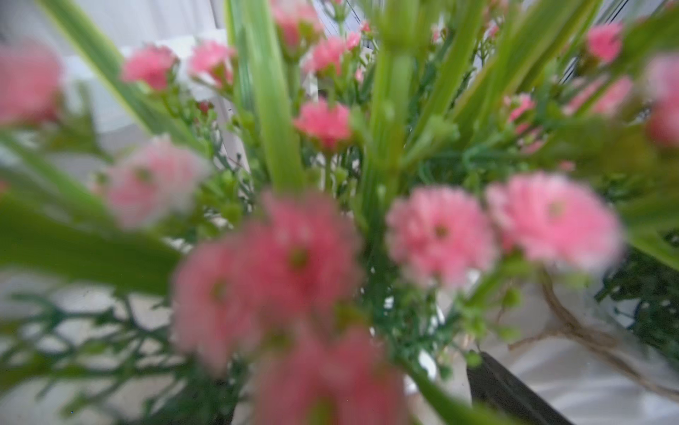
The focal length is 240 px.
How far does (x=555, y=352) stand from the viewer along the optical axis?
6.17 inches

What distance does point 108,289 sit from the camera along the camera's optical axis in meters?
0.064

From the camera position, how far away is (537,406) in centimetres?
6.4

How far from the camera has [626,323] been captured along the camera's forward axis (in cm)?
17.3

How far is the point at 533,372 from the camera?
149mm

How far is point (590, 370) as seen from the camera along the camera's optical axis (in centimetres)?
15.1

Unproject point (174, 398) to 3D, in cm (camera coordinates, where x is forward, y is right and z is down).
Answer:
(6.6, -4.8, 4.6)

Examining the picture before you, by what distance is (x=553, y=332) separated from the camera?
0.164 meters

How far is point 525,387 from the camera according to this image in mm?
72

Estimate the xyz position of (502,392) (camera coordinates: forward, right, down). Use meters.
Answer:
(0.074, 0.049, 0.050)

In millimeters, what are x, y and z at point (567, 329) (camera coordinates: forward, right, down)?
(167, 155, 70)

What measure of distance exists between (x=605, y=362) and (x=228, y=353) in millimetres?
231

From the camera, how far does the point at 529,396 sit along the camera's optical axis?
6.8 centimetres
